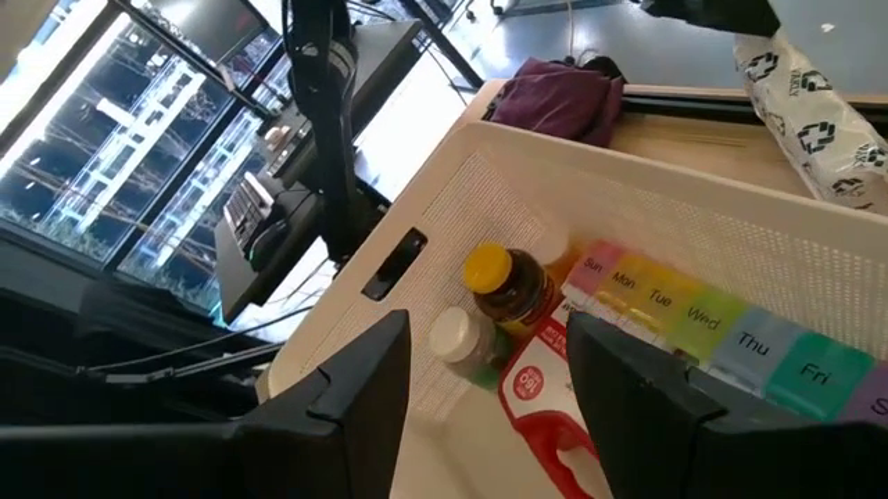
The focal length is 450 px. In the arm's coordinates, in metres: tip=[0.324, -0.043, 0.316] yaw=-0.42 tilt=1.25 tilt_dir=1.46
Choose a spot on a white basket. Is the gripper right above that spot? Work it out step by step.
White basket: at (787, 250)
Going straight down, the gripper lands: below the picture
Error right in the picture ≈ 0.068 m
Error up in the picture ≈ 0.090 m
Picture right, in the arm's axes = (cos(yaw), sin(yaw)) = (cos(-0.42), sin(-0.42)) = (0.913, -0.408)
Picture up, in the arm's axes = (-sin(yaw), cos(yaw)) = (0.408, 0.913)
Move = error right × picture right + error up × picture up = 0.068 × (0.913, -0.408) + 0.090 × (0.408, 0.913) = (0.099, 0.054) m
Target = tip + move = (0.324, -0.043) + (0.099, 0.054) = (0.423, 0.011) m
Distance to move = √(0.099² + 0.054²) = 0.113 m
Lined up (within 0.02 m)? 0.113 ≥ 0.02, so no
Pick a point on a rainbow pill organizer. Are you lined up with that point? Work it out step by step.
Rainbow pill organizer: at (751, 347)
Going straight down, the gripper lands: below the picture
Error right in the picture ≈ 0.029 m
Error up in the picture ≈ 0.081 m
Picture right, in the arm's axes = (cos(yaw), sin(yaw)) = (cos(-0.42), sin(-0.42)) = (0.913, -0.408)
Picture up, in the arm's axes = (-sin(yaw), cos(yaw)) = (0.408, 0.913)
Move = error right × picture right + error up × picture up = 0.029 × (0.913, -0.408) + 0.081 × (0.408, 0.913) = (0.060, 0.062) m
Target = tip + move = (0.324, -0.043) + (0.060, 0.062) = (0.384, 0.019) m
Distance to move = √(0.060² + 0.062²) = 0.086 m
Lined up (within 0.02 m)? 0.086 ≥ 0.02, so no
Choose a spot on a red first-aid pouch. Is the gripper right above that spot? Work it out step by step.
Red first-aid pouch: at (537, 399)
Going straight down, the gripper lands: below the picture
Error right in the picture ≈ -0.130 m
Error up in the picture ≈ 0.104 m
Picture right, in the arm's axes = (cos(yaw), sin(yaw)) = (cos(-0.42), sin(-0.42)) = (0.913, -0.408)
Picture up, in the arm's axes = (-sin(yaw), cos(yaw)) = (0.408, 0.913)
Move = error right × picture right + error up × picture up = -0.130 × (0.913, -0.408) + 0.104 × (0.408, 0.913) = (-0.076, 0.148) m
Target = tip + move = (0.324, -0.043) + (-0.076, 0.148) = (0.248, 0.105) m
Distance to move = √((-0.076)² + 0.148²) = 0.166 m
Lined up (within 0.02 m)? 0.166 ≥ 0.02, so no
